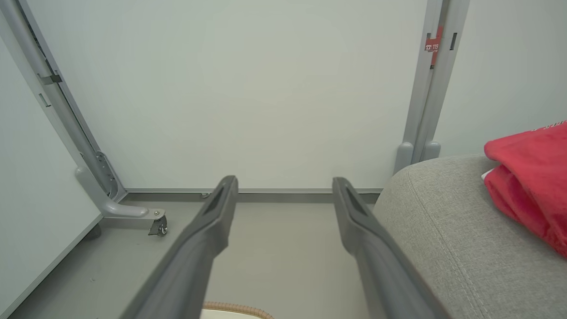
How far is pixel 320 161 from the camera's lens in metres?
0.748

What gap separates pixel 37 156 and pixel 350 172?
2.918 ft

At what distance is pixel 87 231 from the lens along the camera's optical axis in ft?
2.380

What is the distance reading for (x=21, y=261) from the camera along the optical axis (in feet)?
1.730

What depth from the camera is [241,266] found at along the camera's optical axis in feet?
2.161

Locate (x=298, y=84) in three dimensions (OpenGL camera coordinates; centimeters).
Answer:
(3.8, 19.6, -64.5)

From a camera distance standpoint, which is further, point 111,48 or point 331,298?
point 111,48

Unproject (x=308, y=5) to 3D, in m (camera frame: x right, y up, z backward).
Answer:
(0.056, 0.343, -0.558)

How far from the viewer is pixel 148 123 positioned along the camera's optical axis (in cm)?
75.5

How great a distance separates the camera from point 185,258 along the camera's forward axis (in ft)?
0.225

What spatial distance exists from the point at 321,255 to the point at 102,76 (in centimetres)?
83.5

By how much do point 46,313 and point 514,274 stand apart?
0.991 m

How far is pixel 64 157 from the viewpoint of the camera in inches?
26.42

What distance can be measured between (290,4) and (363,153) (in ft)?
1.405

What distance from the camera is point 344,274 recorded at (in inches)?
24.06

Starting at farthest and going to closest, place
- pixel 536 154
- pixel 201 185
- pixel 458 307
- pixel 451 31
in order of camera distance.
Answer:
pixel 201 185 > pixel 451 31 > pixel 536 154 > pixel 458 307

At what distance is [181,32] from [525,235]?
74.7cm

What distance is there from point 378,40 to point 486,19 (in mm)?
228

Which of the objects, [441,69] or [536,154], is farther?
[441,69]

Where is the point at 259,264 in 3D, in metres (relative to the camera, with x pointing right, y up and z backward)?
(-0.072, -0.304, -0.660)

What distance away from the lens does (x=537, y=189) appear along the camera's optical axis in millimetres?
214

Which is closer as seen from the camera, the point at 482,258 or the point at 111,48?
the point at 482,258

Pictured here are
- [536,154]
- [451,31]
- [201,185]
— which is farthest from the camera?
[201,185]
